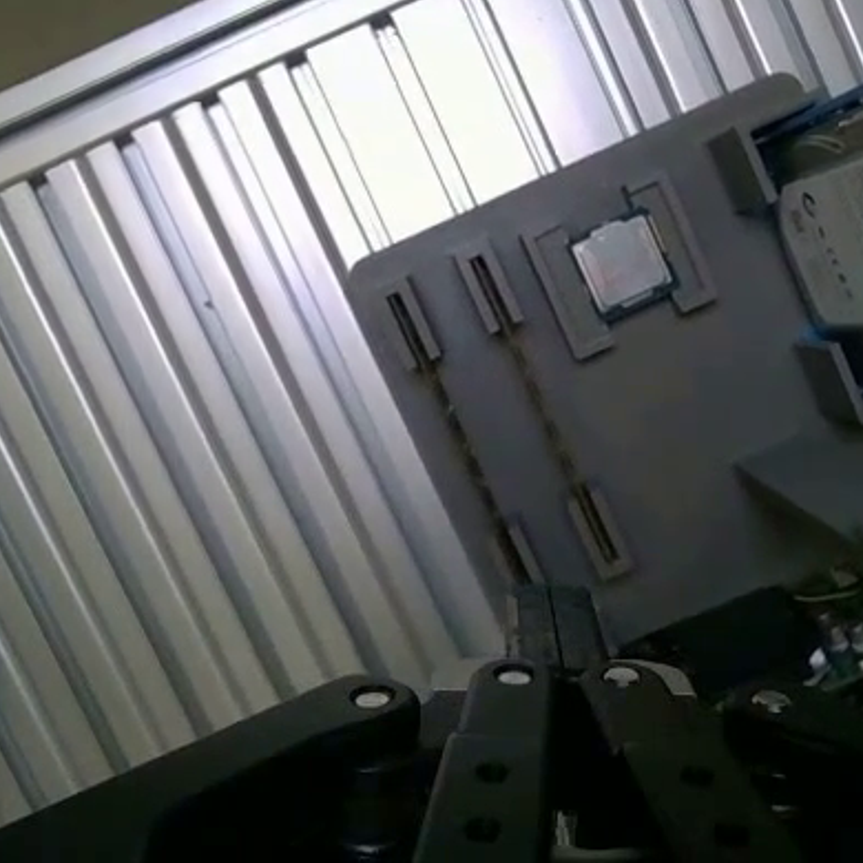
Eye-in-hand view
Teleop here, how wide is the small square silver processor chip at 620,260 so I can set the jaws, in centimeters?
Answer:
about 3.3 centimeters
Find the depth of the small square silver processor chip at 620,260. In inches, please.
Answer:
about 13.9 inches
